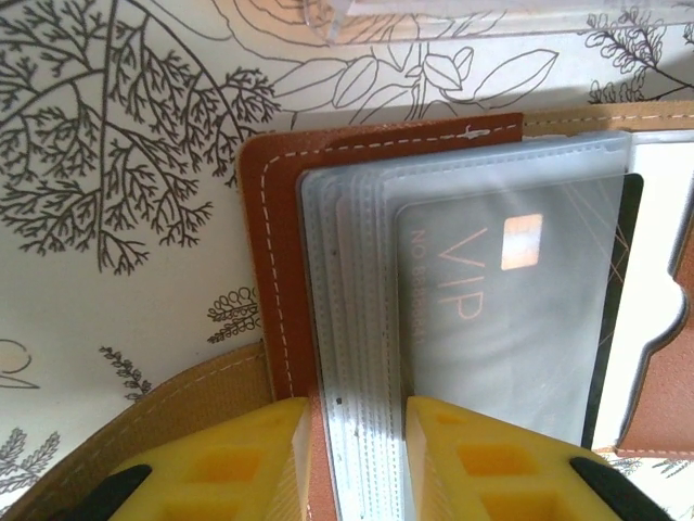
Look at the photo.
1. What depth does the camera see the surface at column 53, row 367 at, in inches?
3.1 inches or so.
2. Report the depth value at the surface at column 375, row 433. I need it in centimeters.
Approximately 9.6 centimeters.
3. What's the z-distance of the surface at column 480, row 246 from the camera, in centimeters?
That's 8.3 centimeters.
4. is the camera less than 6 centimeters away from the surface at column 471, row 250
nope
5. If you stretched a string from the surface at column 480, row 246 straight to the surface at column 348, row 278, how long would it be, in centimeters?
2.7 centimeters
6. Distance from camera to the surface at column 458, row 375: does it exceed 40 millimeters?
yep
